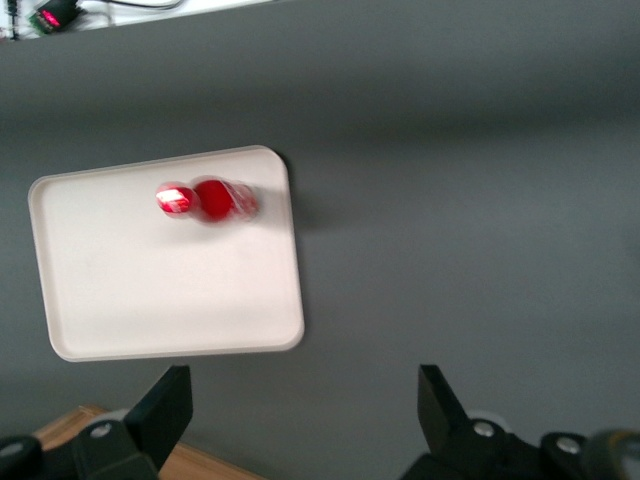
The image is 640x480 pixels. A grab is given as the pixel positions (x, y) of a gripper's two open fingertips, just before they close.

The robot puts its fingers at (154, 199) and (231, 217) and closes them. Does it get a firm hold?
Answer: Yes

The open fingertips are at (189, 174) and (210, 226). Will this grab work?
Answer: Yes

